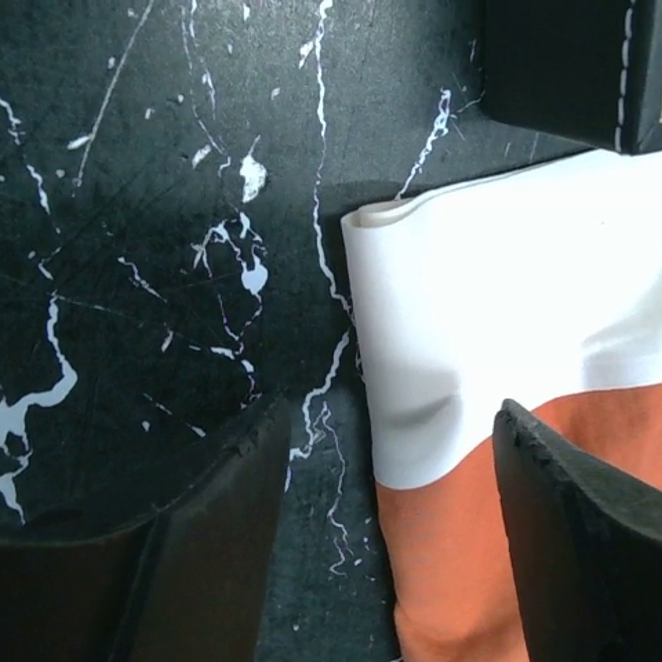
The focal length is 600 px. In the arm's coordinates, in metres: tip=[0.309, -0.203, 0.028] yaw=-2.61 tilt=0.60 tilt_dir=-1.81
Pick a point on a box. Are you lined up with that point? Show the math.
Box: pixel (639, 76)
Going straight down, the gripper lands at: (384, 402)
Gap right in the picture ≈ 0.029 m
Gap up in the picture ≈ 0.078 m
Picture right, in the arm's axes = (cos(yaw), sin(yaw)) = (cos(-2.61), sin(-2.61)) = (-0.862, -0.507)
Picture up, in the arm's axes = (-sin(yaw), cos(yaw)) = (0.507, -0.862)
Move = gap right * picture right + gap up * picture up = 0.029 * (-0.862, -0.507) + 0.078 * (0.507, -0.862) = (0.015, -0.082) m
Target = tip + move = (0.309, -0.203) + (0.015, -0.082) = (0.324, -0.285) m
Distance to move = sqrt(0.015^2 + (-0.082)^2) = 0.083 m
Lined up (within 0.02 m)? 0.083 >= 0.02, so no
